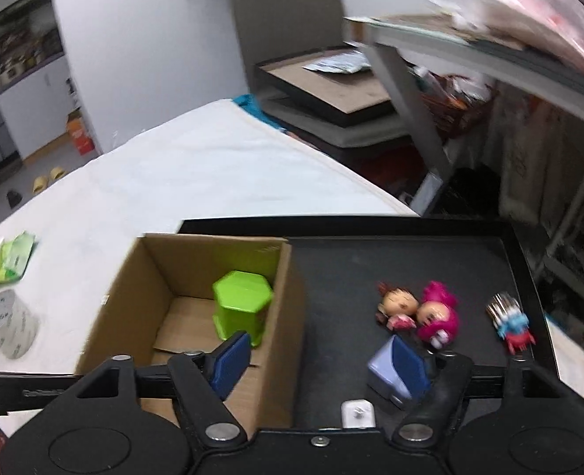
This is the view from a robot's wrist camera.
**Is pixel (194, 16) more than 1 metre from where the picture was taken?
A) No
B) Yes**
B

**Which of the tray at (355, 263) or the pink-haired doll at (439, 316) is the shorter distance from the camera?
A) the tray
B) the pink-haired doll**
B

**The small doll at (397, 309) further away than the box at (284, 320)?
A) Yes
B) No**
A

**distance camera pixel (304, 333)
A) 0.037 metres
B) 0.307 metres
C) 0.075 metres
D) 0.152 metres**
B

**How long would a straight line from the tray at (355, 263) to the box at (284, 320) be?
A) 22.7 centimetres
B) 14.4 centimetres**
B

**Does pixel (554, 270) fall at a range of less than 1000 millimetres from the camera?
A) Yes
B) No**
A

